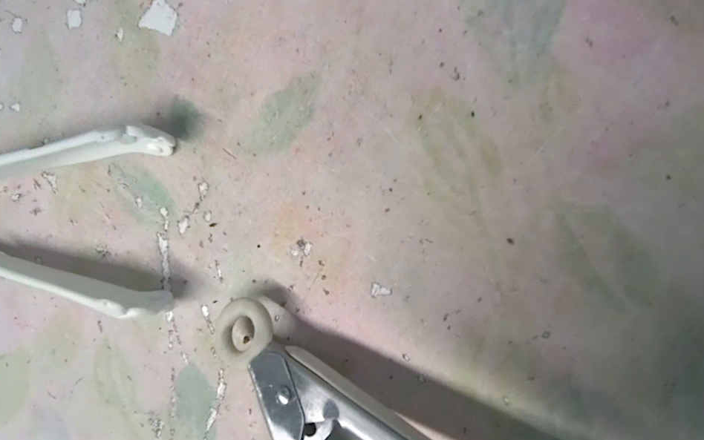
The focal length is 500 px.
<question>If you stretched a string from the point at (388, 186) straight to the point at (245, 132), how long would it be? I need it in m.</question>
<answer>0.058 m</answer>
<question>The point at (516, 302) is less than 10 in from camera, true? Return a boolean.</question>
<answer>true</answer>
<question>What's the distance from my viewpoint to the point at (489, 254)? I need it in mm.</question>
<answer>163 mm</answer>
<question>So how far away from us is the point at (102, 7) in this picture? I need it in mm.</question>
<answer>208 mm</answer>
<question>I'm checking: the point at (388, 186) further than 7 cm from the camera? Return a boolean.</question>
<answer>true</answer>
